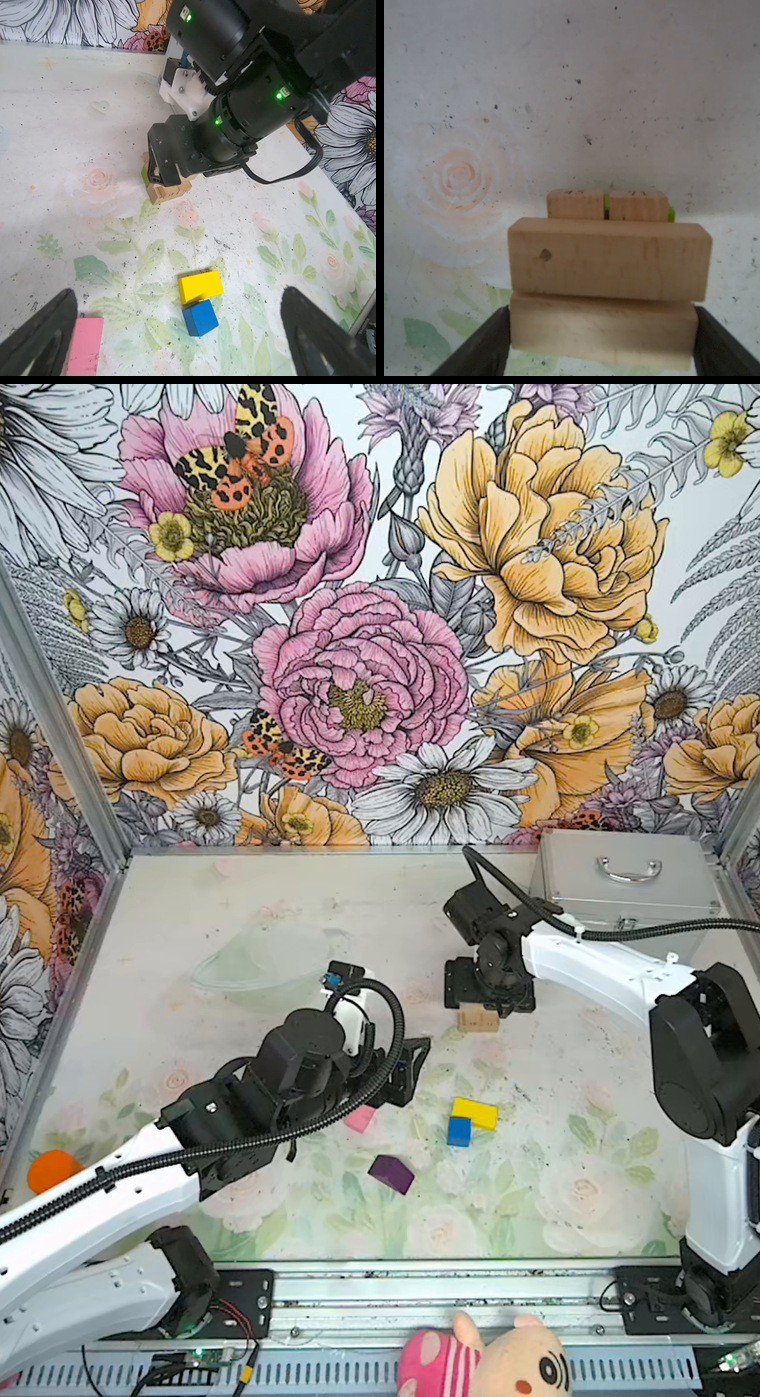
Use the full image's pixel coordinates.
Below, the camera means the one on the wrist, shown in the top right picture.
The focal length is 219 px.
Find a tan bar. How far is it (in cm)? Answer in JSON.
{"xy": [602, 333], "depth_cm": 8.8}
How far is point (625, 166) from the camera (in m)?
0.133
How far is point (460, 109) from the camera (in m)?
0.133
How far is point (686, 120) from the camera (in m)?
0.125
